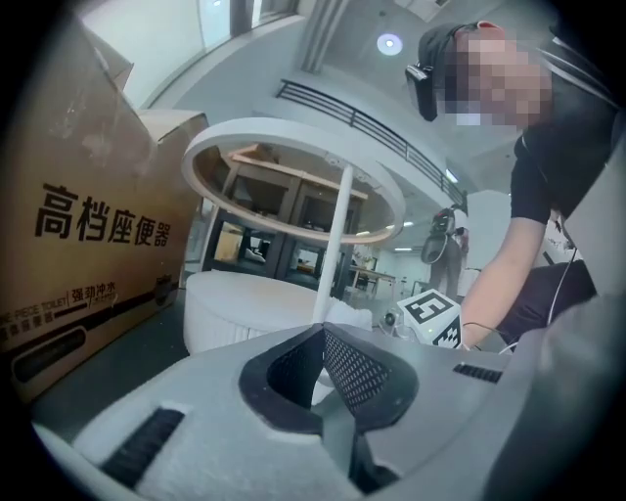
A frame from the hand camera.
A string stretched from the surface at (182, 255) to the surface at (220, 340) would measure 51.9cm.
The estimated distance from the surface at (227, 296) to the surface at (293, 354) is 27.0cm.
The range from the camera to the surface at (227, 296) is 27.4cm.
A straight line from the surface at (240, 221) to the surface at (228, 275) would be 34.4cm long.
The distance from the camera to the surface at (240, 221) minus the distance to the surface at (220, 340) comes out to 50.2cm.
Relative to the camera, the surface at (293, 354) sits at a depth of 7.1cm.
